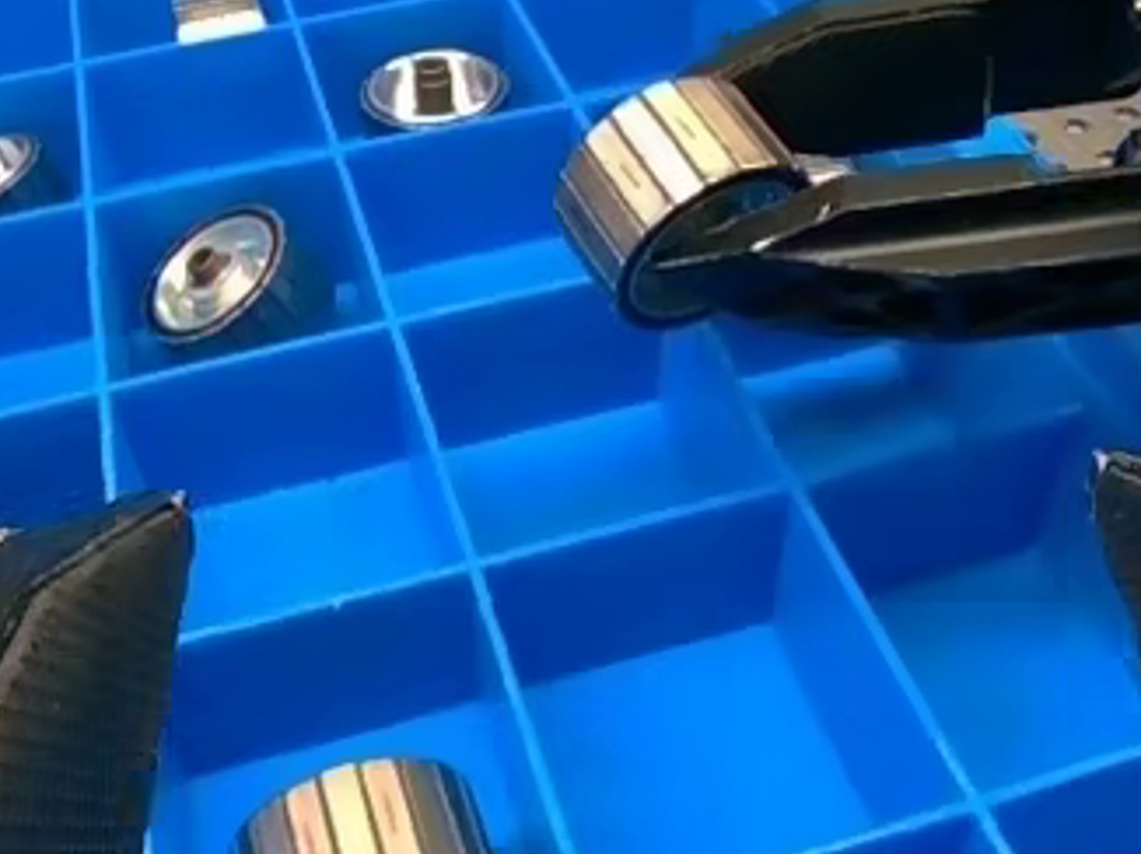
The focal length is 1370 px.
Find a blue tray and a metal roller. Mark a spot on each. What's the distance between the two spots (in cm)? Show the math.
Blue tray: at (754, 621), depth ≈ 22.3 cm
Metal roller: at (684, 155), depth ≈ 18.7 cm
Offset across the image ≈ 7.3 cm
Depth offset = 22.3 - 18.7 = 3.6 cm
Straight-line distance = sqrt(offset across the image^2 + depth offset^2) = sqrt(7.3^2 + 3.6^2) = 8.1 cm
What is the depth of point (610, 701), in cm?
21.6
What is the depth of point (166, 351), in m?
0.26
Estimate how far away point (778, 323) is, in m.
0.19
